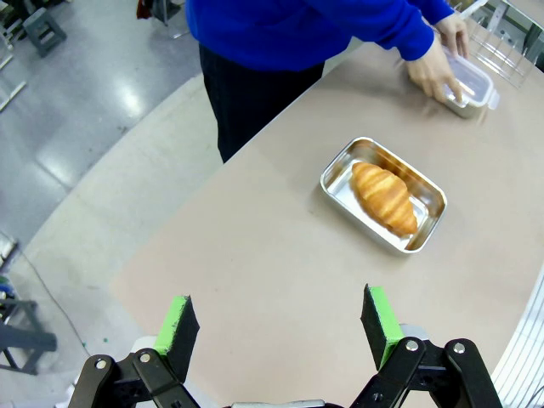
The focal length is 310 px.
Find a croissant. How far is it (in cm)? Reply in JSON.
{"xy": [384, 198], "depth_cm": 45.4}
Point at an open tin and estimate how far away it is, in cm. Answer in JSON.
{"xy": [340, 170], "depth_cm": 50.6}
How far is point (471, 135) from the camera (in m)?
0.542
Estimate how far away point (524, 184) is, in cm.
49.6
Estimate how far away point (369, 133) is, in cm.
54.5
